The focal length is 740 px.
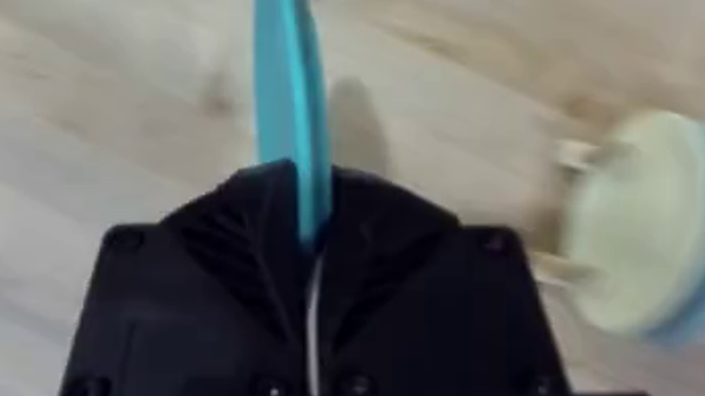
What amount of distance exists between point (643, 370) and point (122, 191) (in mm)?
321

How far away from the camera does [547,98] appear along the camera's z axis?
1.484 feet

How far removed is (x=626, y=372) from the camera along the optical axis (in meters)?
0.45

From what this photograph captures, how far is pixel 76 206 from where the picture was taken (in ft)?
1.44

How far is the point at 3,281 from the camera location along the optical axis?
0.43 meters

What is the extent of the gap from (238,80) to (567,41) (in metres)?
0.20

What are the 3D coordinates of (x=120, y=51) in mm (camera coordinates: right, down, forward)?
(-142, -90, 442)

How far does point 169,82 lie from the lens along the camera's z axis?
0.44 meters

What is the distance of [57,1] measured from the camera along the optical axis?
0.44m

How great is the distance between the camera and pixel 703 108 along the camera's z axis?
457 mm

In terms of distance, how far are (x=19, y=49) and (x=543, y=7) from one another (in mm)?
323

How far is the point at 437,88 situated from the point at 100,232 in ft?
0.72

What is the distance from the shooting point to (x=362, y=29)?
1.472ft

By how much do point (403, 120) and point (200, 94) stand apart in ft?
0.41

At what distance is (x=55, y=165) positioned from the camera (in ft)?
1.44

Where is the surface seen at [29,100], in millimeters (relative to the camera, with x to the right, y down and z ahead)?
(-197, -59, 439)

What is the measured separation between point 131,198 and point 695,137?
11.99 inches

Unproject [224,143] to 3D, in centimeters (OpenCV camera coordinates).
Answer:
(-7.7, -3.3, 44.3)
